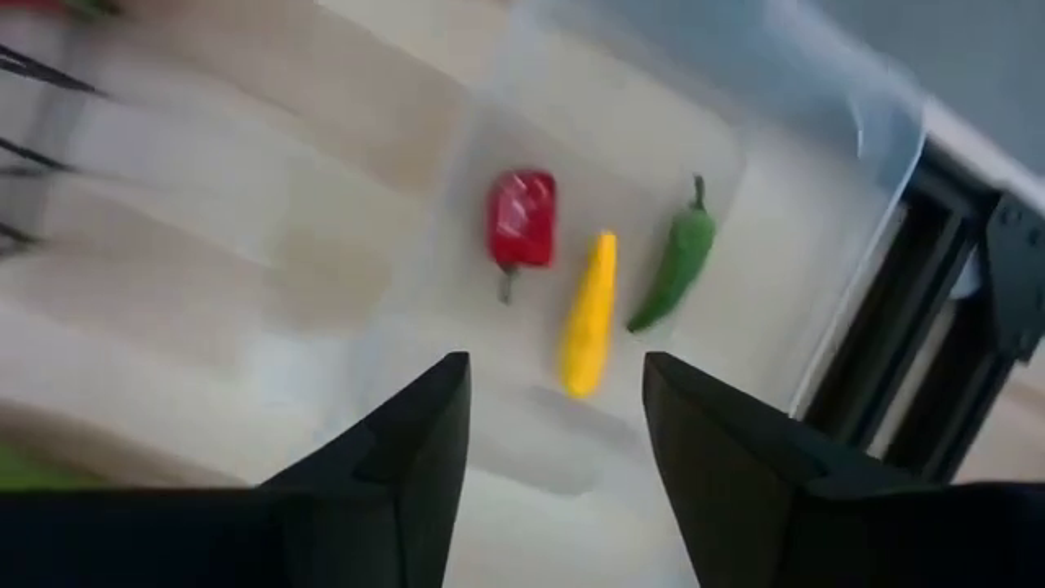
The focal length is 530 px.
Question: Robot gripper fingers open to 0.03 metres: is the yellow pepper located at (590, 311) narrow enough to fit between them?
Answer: Yes.

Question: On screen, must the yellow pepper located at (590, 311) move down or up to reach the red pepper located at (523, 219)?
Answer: Up.

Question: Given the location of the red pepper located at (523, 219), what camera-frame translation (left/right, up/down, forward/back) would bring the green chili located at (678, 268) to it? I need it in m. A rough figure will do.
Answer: Left: 0.06 metres, up: 0.02 metres, back: 0.02 metres.

